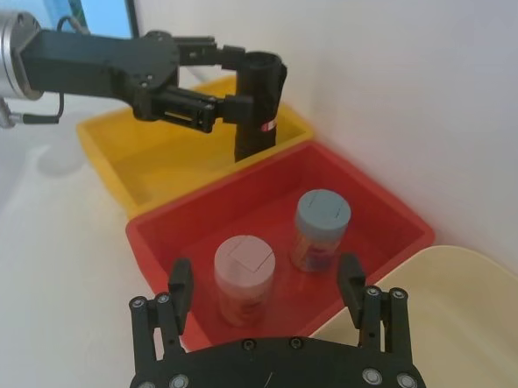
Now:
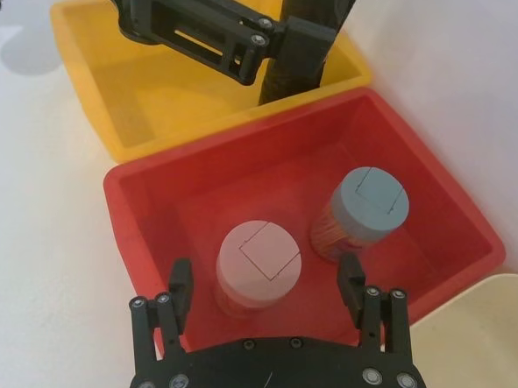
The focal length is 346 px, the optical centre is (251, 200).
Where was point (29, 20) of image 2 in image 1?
[56, 139]
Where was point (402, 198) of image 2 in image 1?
[345, 206]
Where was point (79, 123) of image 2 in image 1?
[100, 203]
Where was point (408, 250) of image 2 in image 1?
[372, 255]
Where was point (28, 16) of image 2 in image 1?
[56, 136]
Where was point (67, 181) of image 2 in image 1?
[94, 246]
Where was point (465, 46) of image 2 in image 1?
[365, 99]
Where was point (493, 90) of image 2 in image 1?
[390, 123]
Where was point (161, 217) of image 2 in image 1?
[171, 260]
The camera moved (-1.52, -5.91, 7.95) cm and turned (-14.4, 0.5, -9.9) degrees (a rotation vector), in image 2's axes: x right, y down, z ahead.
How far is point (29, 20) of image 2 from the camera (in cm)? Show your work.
Same point in image 1: (56, 139)
Lens distortion: small
With the camera's turn undone = (56, 139) rotated by (14.4, -0.5, 9.9) degrees = (56, 5)
Shift in x = 56 - 29 = 27 px
Pixels from centre = 56 - 251 = -195 px
Depth = (focal length · move right - pixels from centre · move ahead) / shift = (346 · (-1.52) - (-195) · 7.95) / 27 = (-525.92 - (-1550.25)) / 27 = 1024.33 / 27 = 37.9 cm
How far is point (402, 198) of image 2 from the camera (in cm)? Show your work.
Same point in image 1: (345, 206)
Lens distortion: small
With the camera's turn undone = (345, 206) rotated by (14.4, -0.5, 9.9) degrees = (349, 134)
Shift in y = 134 - 198 = -64 px
Pixels from centre = 134 - 200 = -66 px
Depth = (focal length · move down - pixels from centre · move ahead) / shift = (346 · (-5.91) - (-66) · 7.95) / (-64) = (-2044.86 - (-524.7)) / (-64) = -1520.16 / (-64) = 23.8 cm
